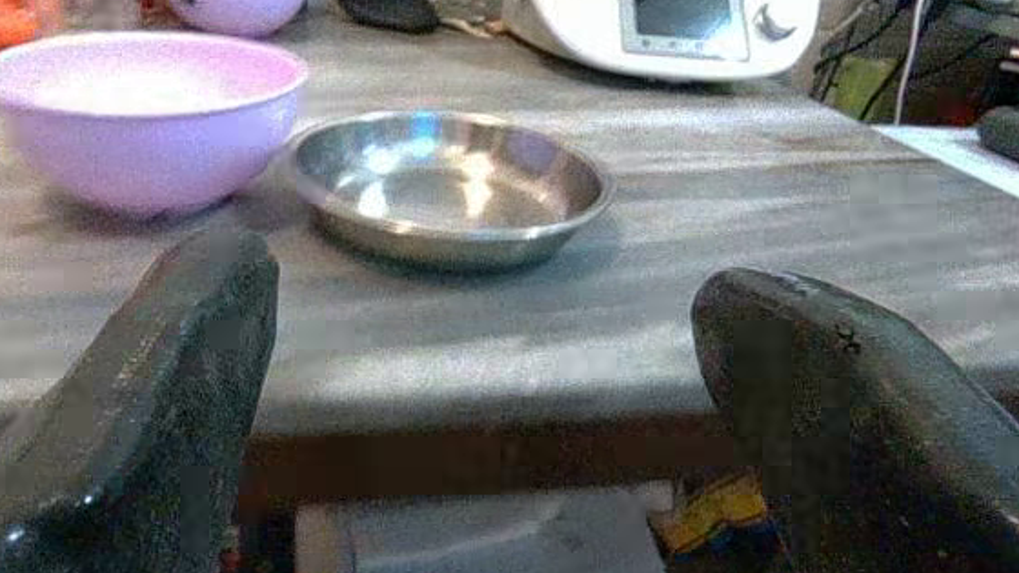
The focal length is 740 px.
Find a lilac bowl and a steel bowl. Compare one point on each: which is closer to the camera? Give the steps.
Lilac bowl: pixel (144, 124), depth ≈ 29.1 cm
Steel bowl: pixel (432, 188), depth ≈ 39.0 cm
Compare the depths: 29.1 < 39.0
Closer to the camera: lilac bowl
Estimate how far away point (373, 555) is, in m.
0.73
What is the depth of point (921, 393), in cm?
6.6
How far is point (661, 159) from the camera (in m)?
0.48
